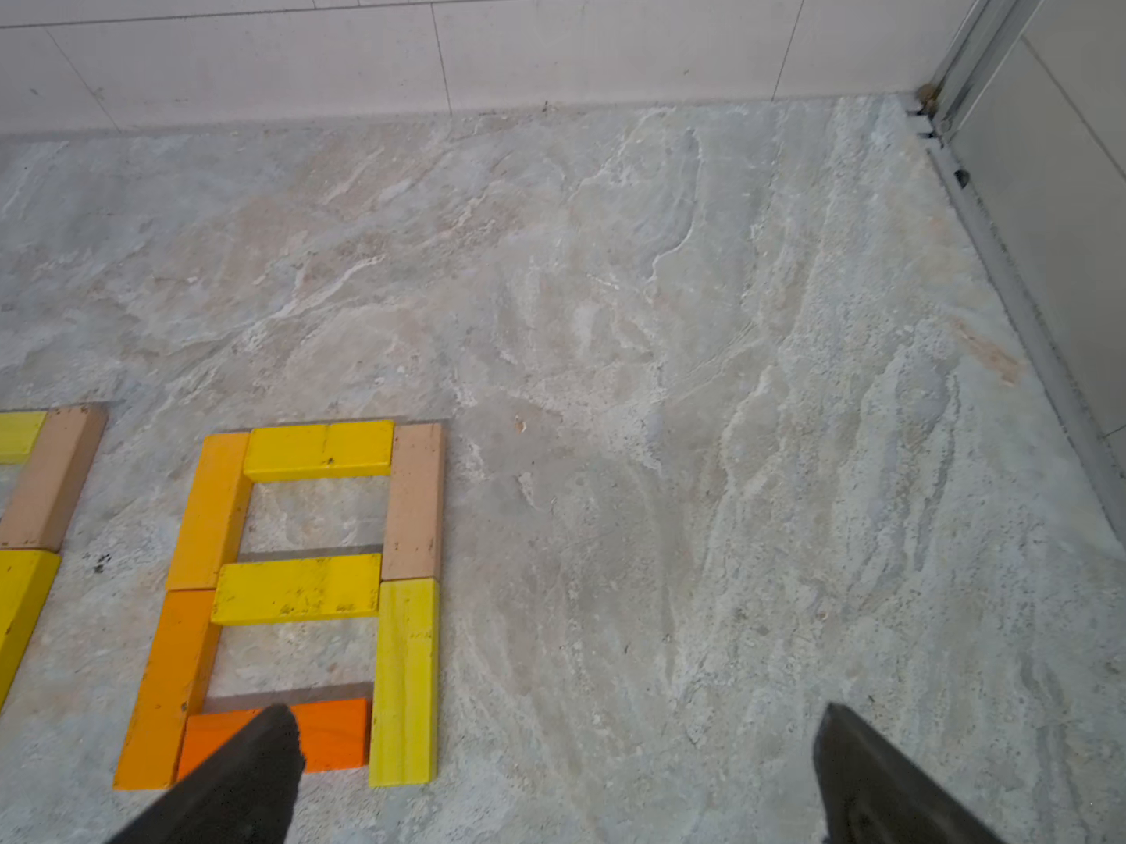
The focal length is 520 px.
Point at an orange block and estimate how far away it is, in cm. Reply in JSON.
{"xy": [183, 651], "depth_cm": 27.9}
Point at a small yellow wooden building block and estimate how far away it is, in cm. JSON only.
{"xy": [286, 589], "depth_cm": 29.1}
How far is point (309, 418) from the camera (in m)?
0.36
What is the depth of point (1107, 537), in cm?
30.1
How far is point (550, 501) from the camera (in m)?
0.32
